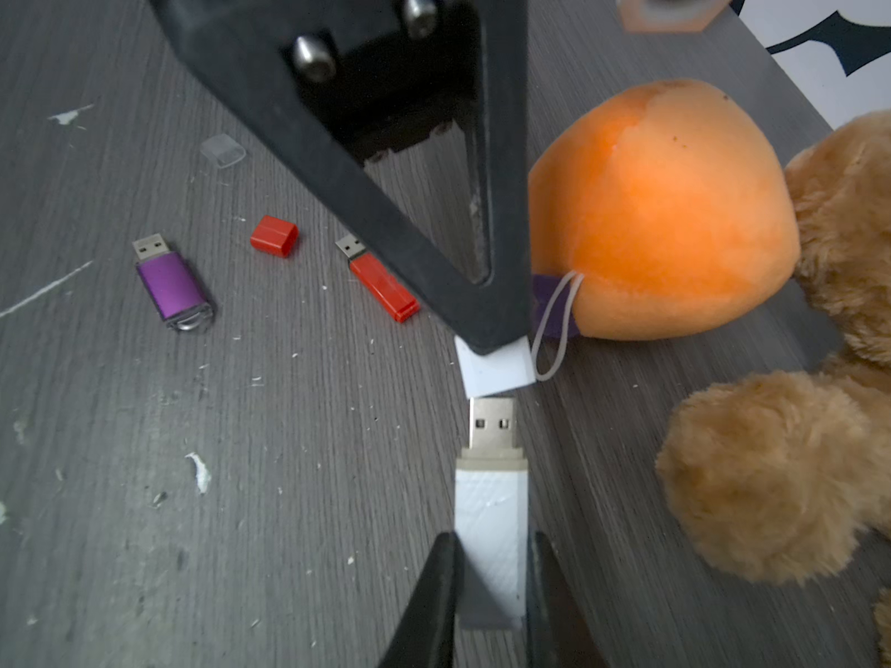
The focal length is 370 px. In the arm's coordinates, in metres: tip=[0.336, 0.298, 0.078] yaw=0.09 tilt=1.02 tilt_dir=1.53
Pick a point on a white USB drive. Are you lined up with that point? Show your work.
White USB drive: pixel (491, 509)
Where the gripper would land if it went straight down: (497, 550)
Gap right in the image ≈ -0.004 m
Gap up in the image ≈ 0.006 m
Image right, in the arm's axes = (cos(yaw), sin(yaw)) = (cos(0.09), sin(0.09)) = (0.996, 0.090)
Image up, in the arm's axes = (-sin(yaw), cos(yaw)) = (-0.090, 0.996)
Move = gap right × image right + gap up × image up = -0.004 × (0.996, 0.090) + 0.006 × (-0.090, 0.996) = (-0.005, 0.006) m
Target = tip + move = (0.336, 0.298) + (-0.005, 0.006) = (0.331, 0.304) m
Distance to move = √((-0.005)² + 0.006²) = 0.008 m
Lined up (within 0.02 m)? 0.008 < 0.02, so yes
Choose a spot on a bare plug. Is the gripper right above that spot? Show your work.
Bare plug: pixel (493, 425)
Where the gripper would land if it went straight down: (497, 550)
Gap right in the image ≈ -0.006 m
Gap up in the image ≈ 0.025 m
Image right, in the arm's axes = (cos(yaw), sin(yaw)) = (cos(0.09), sin(0.09)) = (0.996, 0.090)
Image up, in the arm's axes = (-sin(yaw), cos(yaw)) = (-0.090, 0.996)
Move = gap right × image right + gap up × image up = -0.006 × (0.996, 0.090) + 0.025 × (-0.090, 0.996) = (-0.008, 0.024) m
Target = tip + move = (0.336, 0.298) + (-0.008, 0.024) = (0.328, 0.322) m
Distance to move = √((-0.008)² + 0.024²) = 0.025 m
Lined up (within 0.02 m)? 0.025 ≥ 0.02, so no
